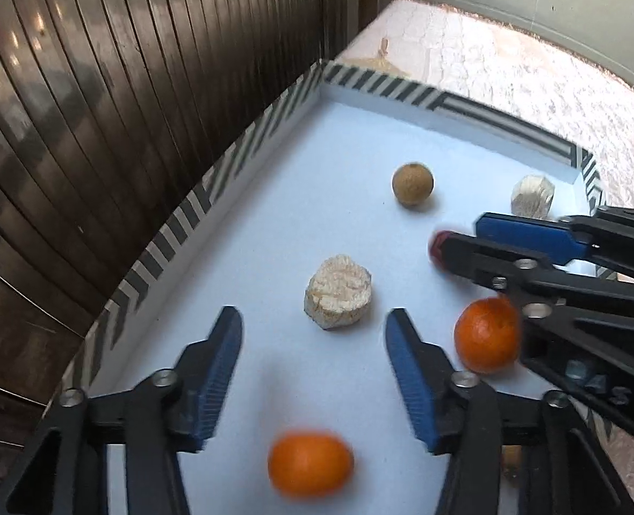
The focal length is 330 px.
Point to a ribbed metal shutter.
Answer:
(74, 100)
Do you have the white tray in sight? (Y/N)
Answer:
Y
Point to a blurred orange, then give the depth in m.
Answer:
(310, 464), 0.100 m
Tell me if pixel (402, 114) is nearer to the camera than 0.33 m. (Y/N)
Answer:
Y
